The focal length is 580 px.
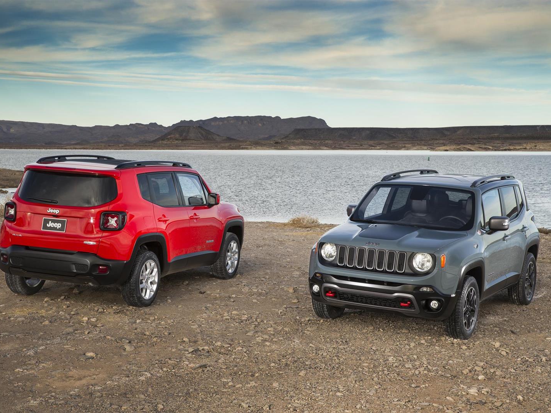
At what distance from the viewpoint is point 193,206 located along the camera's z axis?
28.9ft

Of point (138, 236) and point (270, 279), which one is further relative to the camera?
point (270, 279)

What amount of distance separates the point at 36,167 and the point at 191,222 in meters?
2.37

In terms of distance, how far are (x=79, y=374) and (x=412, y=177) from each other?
16.9 feet

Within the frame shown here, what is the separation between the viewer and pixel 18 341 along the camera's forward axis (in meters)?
6.32

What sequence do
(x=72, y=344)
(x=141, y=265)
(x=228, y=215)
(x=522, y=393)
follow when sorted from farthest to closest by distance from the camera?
(x=228, y=215)
(x=141, y=265)
(x=72, y=344)
(x=522, y=393)

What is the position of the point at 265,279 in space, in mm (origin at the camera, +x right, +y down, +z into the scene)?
(-179, 1288, 10178)

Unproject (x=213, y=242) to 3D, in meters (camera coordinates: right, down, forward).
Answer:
(-1.01, 0.58, 9.32)

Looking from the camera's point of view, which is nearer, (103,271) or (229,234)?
(103,271)

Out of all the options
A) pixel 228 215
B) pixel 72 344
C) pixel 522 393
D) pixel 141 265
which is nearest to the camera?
pixel 522 393

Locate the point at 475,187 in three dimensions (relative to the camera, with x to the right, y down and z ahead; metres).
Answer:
(2.56, -0.25, 7.39)

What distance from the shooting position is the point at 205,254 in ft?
29.9

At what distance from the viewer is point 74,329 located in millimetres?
6839

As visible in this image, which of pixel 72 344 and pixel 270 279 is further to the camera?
pixel 270 279

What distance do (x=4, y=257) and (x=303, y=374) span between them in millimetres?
4328

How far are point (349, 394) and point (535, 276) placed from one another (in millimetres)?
5102

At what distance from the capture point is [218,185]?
1972 inches

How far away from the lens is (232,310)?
7966 millimetres

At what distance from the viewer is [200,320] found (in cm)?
740

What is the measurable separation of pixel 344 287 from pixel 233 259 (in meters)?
3.88

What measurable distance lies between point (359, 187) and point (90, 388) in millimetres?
47047

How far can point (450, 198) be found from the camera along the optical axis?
7.83 metres

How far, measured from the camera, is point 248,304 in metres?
8.34
